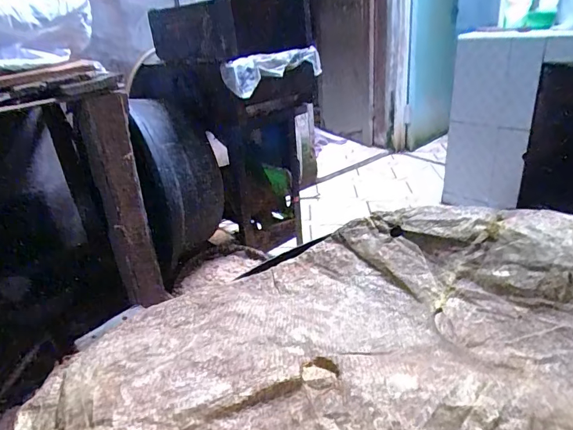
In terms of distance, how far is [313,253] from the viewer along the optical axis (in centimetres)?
47.2

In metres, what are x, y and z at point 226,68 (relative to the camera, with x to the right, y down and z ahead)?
(-0.171, -0.419, 1.213)

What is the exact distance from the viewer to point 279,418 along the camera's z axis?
0.731 feet

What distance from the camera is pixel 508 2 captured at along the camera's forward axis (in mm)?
2156

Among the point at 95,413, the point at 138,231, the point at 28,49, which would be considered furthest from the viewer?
the point at 138,231

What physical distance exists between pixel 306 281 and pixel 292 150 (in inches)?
49.99

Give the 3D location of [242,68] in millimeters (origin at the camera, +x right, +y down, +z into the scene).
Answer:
(-131, -435, 1263)

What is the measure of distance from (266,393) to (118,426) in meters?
0.074

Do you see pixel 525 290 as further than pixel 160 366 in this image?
Yes

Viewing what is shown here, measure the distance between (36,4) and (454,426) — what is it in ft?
3.681

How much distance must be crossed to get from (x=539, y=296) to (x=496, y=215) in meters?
0.101

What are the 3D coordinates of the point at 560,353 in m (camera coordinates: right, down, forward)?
(0.226, 0.114, 0.349)

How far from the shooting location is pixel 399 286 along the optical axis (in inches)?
16.87

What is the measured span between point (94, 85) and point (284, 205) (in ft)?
3.175

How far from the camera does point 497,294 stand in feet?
1.326

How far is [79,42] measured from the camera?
113.1 centimetres

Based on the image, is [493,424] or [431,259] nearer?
[493,424]

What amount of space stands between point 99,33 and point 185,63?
1.141 ft

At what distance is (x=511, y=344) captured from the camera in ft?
1.198

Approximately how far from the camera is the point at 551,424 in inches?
9.26

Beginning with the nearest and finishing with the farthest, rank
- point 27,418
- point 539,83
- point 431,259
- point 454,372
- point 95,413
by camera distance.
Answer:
point 95,413 < point 27,418 < point 454,372 < point 431,259 < point 539,83

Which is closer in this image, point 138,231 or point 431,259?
point 431,259

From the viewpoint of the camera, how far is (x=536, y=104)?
1.875 m
